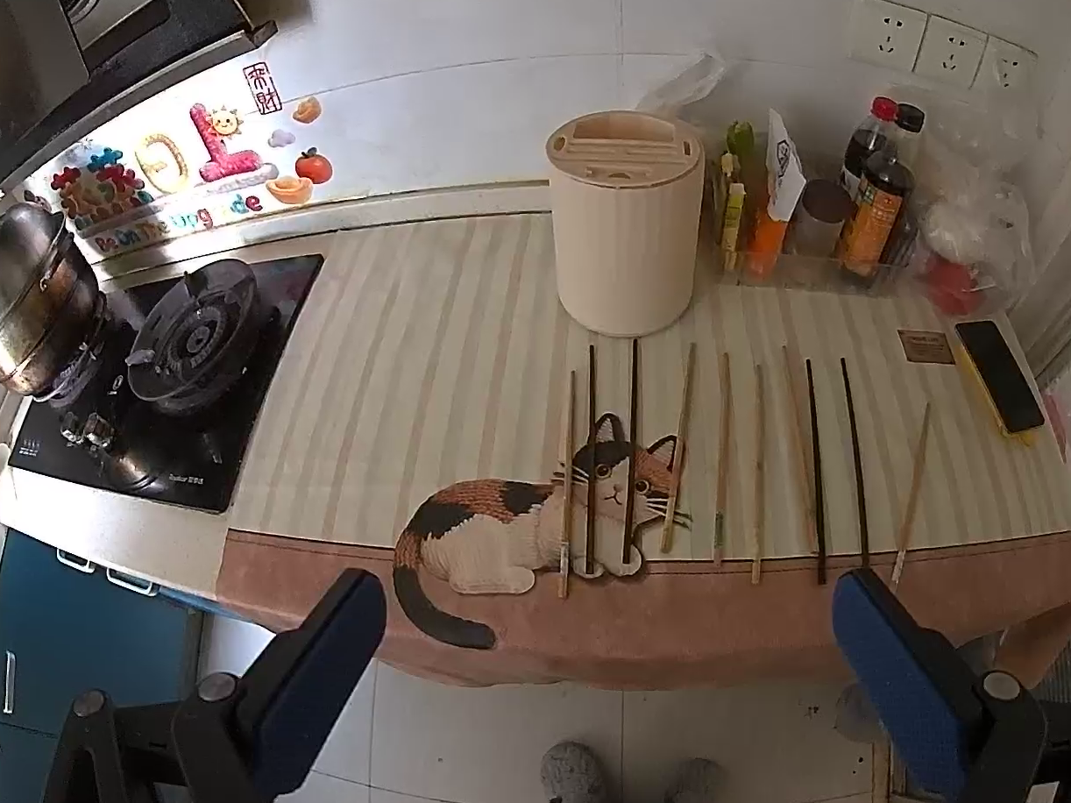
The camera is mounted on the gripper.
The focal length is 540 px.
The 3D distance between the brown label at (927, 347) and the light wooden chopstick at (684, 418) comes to 334 millimeters.
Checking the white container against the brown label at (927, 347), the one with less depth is the white container.
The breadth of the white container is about 137 millimeters.
